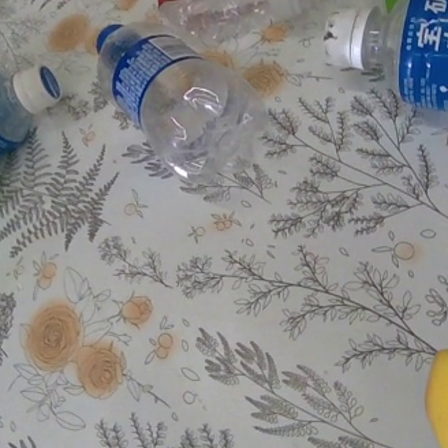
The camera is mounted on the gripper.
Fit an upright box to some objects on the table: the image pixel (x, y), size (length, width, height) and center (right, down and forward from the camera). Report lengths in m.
clear bottle with blue label: [197, 115]; [0.127, 0.058, 0.066]; [-0.032, -0.075, 0.314] m

